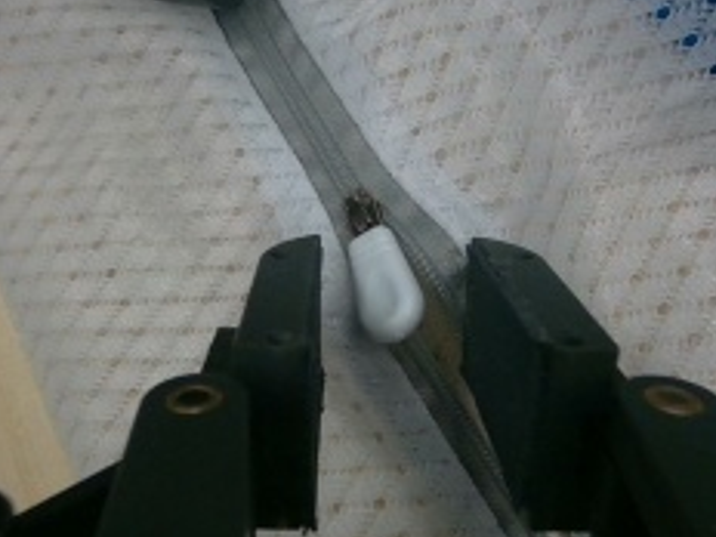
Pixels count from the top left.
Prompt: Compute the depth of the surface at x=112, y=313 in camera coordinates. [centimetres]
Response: 13.1

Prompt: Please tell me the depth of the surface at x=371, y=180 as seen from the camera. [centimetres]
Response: 13.0

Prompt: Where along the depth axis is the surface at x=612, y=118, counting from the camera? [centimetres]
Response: 12.5

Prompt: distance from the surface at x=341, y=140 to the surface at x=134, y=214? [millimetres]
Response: 44

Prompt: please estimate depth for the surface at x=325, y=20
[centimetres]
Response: 13.6

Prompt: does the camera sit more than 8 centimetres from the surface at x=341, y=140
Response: Yes.

